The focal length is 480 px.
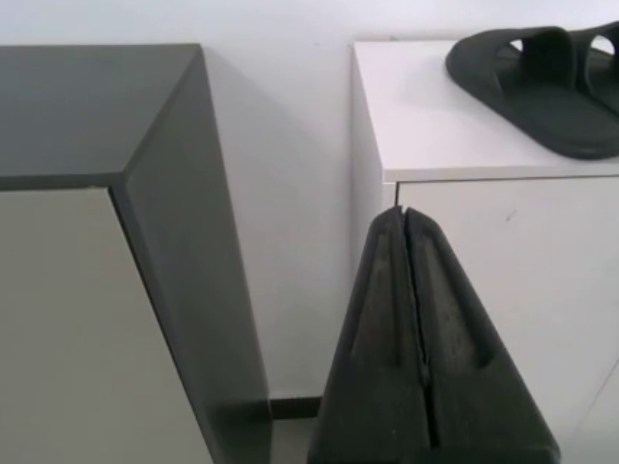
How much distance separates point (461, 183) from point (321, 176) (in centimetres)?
24.9

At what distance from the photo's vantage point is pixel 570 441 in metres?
0.41

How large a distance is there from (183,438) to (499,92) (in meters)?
0.34

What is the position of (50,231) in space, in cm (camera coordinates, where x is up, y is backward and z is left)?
(0.0, -24.9, 12.7)

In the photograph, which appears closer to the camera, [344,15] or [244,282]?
[344,15]

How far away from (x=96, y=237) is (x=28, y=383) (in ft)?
0.48

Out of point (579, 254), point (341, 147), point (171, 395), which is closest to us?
point (579, 254)

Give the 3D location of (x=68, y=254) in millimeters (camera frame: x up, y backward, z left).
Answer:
(-12, -258, 123)

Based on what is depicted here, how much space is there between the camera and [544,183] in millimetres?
226

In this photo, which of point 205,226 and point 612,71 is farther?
point 205,226

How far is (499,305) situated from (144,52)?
1.025 ft

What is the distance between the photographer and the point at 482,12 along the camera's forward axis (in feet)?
1.20

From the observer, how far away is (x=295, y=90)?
411 mm

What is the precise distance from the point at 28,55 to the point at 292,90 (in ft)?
0.64

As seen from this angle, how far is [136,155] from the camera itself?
250mm

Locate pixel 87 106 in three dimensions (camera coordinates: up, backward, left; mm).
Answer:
(73, -295, 129)

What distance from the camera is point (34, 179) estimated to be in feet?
0.77

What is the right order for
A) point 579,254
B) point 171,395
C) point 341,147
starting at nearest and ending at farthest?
point 579,254 < point 171,395 < point 341,147

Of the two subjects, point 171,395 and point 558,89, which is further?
point 171,395

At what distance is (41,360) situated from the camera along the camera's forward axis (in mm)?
313

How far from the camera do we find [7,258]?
0.852 feet

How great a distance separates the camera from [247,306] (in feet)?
1.80

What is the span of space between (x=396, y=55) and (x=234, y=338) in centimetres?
29.9
